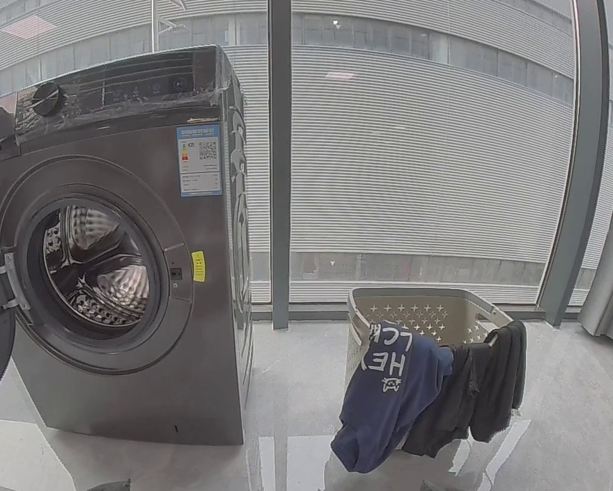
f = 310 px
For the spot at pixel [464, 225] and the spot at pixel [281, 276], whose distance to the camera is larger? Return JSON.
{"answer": "spot at pixel [464, 225]"}
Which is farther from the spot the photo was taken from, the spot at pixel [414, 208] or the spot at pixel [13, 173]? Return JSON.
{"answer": "spot at pixel [414, 208]"}
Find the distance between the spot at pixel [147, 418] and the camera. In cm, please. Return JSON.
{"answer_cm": 60.0}
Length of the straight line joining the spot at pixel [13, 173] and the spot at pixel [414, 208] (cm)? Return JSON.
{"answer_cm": 138.2}
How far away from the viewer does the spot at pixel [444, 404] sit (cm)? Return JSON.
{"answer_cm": 56.8}
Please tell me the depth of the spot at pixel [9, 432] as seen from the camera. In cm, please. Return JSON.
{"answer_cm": 55.7}
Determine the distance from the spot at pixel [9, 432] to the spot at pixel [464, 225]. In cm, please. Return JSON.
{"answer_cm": 194.7}
